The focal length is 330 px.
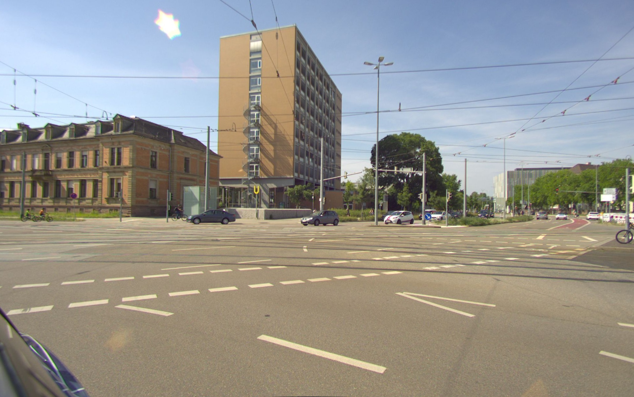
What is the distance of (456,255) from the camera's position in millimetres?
11299

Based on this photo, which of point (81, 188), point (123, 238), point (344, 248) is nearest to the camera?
point (344, 248)

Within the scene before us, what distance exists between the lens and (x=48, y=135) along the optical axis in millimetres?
51091

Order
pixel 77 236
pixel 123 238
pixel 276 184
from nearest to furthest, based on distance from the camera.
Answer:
pixel 123 238, pixel 77 236, pixel 276 184

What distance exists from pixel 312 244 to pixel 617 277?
972 cm

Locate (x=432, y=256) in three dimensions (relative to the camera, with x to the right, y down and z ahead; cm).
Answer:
(395, 189, 1082)

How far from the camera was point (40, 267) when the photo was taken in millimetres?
7954

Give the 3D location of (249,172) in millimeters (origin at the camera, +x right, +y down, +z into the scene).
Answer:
(-13205, -5117, 69917)

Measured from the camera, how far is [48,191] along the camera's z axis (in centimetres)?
5022

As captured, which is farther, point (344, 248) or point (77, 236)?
point (77, 236)

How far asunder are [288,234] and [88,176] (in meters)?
42.2

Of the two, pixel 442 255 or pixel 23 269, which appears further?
pixel 442 255

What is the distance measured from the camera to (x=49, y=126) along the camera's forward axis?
1996 inches

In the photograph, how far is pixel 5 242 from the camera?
13.8 meters

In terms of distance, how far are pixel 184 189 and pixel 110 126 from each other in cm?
1359

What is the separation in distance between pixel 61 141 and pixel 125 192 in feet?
49.6

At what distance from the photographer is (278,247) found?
12.8 m

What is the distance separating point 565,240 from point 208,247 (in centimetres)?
1782

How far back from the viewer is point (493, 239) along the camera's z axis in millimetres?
17727

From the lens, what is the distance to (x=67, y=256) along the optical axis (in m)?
9.86

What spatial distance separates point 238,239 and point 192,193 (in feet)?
101

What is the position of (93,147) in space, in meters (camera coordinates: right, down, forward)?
(-31.60, -6.97, 47.57)

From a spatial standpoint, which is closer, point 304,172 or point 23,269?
point 23,269
